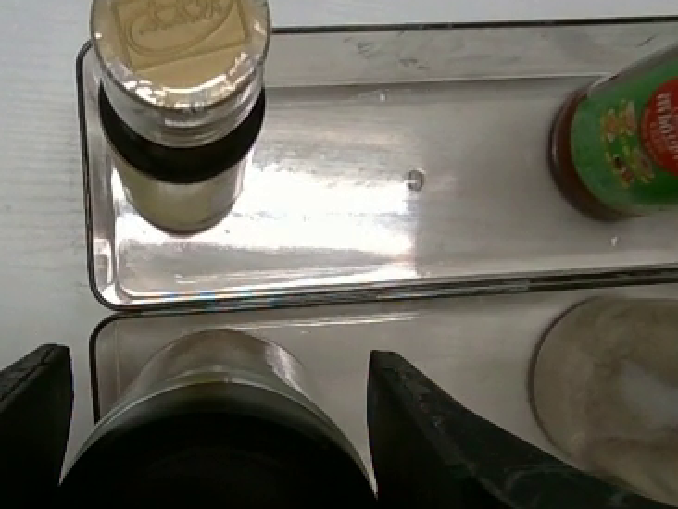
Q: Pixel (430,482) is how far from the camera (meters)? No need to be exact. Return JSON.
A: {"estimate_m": 0.10}
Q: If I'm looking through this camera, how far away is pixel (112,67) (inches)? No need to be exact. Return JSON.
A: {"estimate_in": 4}
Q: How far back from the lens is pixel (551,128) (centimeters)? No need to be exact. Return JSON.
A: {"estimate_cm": 29}
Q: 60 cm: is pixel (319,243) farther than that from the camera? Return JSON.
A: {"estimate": false}
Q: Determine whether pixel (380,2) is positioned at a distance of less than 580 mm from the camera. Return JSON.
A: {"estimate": true}
